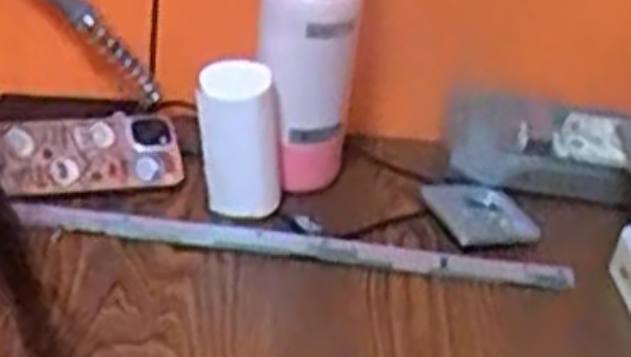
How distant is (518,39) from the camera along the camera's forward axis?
1346 mm

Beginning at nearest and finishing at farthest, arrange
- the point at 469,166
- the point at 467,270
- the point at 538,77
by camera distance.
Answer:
the point at 467,270 < the point at 469,166 < the point at 538,77

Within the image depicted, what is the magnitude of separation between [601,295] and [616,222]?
0.056m

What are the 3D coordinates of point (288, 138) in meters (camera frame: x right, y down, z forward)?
(-0.020, -0.029, 0.865)

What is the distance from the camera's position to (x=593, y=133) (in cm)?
92.7

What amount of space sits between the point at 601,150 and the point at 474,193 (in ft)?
0.367

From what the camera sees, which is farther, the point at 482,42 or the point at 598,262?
the point at 482,42

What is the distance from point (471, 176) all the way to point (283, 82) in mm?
161

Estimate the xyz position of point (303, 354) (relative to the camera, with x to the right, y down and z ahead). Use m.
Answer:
(-0.008, 0.119, 0.799)

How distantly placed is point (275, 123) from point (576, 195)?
225mm

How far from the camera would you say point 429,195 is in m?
0.900

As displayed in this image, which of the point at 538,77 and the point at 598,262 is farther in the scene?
the point at 538,77

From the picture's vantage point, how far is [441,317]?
826mm

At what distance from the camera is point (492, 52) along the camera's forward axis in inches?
55.96

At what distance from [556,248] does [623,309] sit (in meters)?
0.063

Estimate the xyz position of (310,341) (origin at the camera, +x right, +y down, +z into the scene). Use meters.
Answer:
(-0.003, 0.111, 0.809)

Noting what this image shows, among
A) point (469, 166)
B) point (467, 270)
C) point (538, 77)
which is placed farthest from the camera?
point (538, 77)

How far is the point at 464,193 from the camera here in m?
0.902

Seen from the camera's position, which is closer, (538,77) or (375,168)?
(375,168)

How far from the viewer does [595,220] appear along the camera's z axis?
86.2 centimetres

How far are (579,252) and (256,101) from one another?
25.9 centimetres

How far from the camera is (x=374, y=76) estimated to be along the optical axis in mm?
1095

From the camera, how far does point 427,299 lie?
0.830 meters
